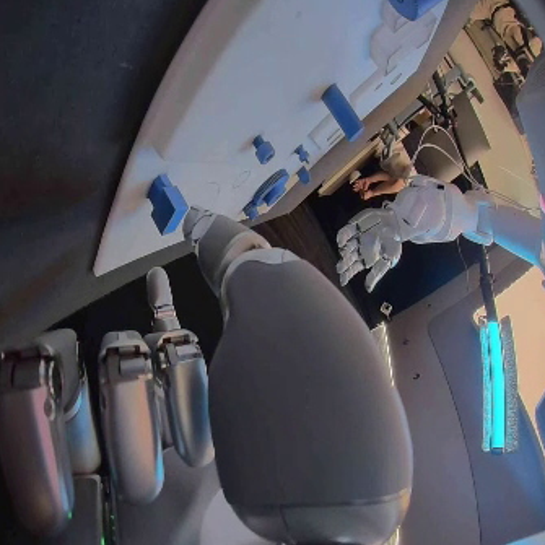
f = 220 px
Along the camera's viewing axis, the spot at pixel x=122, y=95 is 7.1 centimetres out.
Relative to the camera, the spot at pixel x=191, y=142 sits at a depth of 10.3 centimetres.
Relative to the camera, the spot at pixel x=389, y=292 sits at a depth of 271.3 centimetres.
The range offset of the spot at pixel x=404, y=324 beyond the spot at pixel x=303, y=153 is 218.6 centimetres.
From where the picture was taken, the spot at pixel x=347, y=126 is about 16.2 centimetres away.
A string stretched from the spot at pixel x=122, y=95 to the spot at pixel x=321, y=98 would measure 15.1 centimetres.
